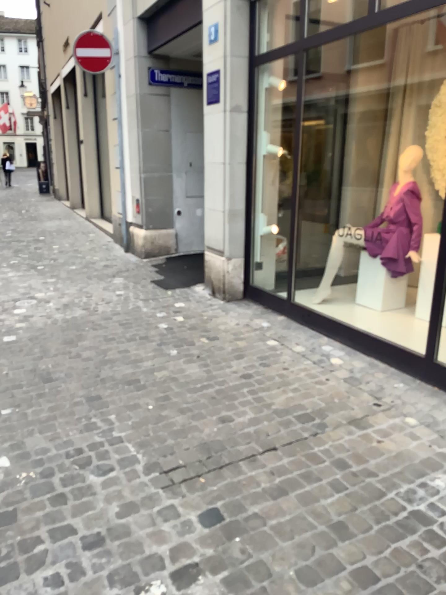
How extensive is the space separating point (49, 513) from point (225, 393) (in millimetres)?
1254

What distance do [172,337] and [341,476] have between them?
2023 millimetres

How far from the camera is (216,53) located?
14.2 ft

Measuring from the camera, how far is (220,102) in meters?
4.38

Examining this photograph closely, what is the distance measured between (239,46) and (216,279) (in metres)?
2.12

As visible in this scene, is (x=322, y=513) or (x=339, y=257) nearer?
(x=322, y=513)

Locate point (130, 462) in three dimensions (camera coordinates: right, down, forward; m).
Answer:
(-0.43, 0.81, 2.30)

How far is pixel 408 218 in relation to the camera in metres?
4.12

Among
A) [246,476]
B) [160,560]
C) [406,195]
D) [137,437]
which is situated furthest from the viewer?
[406,195]

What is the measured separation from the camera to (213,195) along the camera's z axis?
465 centimetres

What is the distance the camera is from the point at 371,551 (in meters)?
1.76

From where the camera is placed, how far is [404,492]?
6.74ft

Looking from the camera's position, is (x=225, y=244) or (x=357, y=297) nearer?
(x=357, y=297)

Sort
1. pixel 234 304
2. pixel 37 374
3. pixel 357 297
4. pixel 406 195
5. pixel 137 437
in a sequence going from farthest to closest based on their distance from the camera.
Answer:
pixel 234 304, pixel 357 297, pixel 406 195, pixel 37 374, pixel 137 437

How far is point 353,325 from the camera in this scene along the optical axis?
145 inches

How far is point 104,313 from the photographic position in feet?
14.7

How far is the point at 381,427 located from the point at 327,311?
5.38ft

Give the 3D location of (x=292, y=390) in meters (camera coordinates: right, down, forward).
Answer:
(0.43, 0.61, 2.98)

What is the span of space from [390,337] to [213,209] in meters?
2.06

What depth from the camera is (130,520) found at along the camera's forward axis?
1.93 metres

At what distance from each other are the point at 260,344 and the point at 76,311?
1.85 m

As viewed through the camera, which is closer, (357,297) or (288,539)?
(288,539)

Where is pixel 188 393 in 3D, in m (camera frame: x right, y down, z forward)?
(-0.21, 0.62, 2.98)
